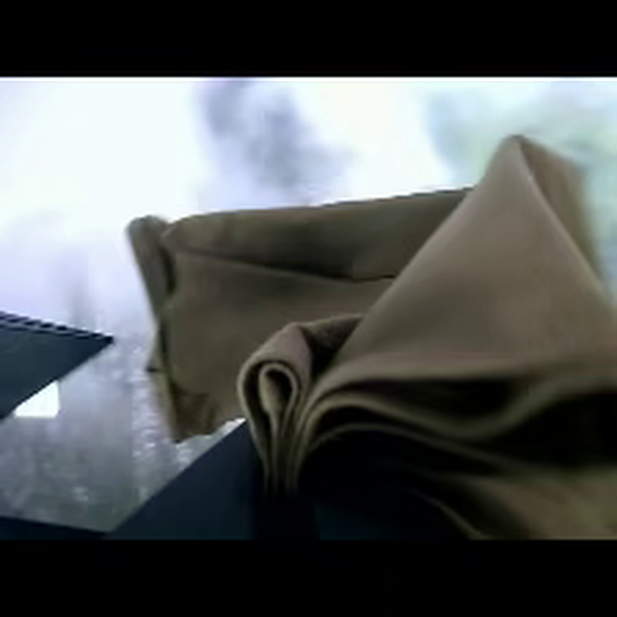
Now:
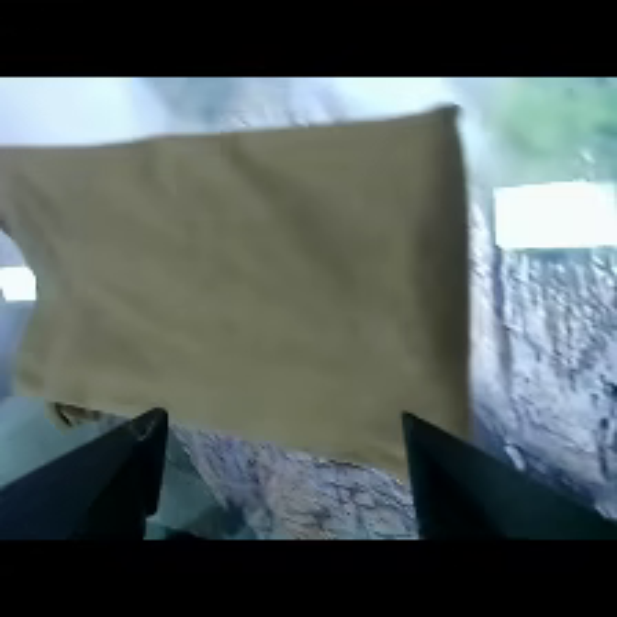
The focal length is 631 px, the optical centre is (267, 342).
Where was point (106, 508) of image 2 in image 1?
on the gripper
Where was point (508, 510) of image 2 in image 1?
on the gripper
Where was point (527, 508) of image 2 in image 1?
on the gripper
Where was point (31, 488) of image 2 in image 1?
on the gripper
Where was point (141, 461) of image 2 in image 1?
on the gripper
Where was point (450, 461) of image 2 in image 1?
on the gripper
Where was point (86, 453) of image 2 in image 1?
on the gripper
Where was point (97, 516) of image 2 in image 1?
on the gripper
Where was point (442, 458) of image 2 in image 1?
on the gripper
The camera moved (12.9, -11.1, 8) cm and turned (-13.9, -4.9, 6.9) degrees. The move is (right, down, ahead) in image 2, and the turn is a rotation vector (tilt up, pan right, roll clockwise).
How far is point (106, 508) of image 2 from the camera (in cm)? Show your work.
In image 1: it moves with the camera, so can't triangulate
Estimated depth ≈ 15.0 cm
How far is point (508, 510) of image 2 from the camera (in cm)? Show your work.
In image 1: it moves with the camera, so can't triangulate
Estimated depth ≈ 13.1 cm
